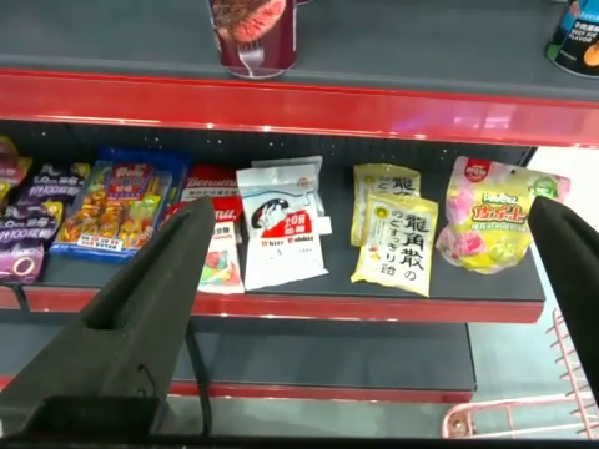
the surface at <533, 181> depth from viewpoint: 574 mm
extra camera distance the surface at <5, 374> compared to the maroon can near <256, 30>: 717 mm
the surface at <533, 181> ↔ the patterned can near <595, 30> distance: 300 mm
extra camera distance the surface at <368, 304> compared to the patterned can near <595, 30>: 371 mm
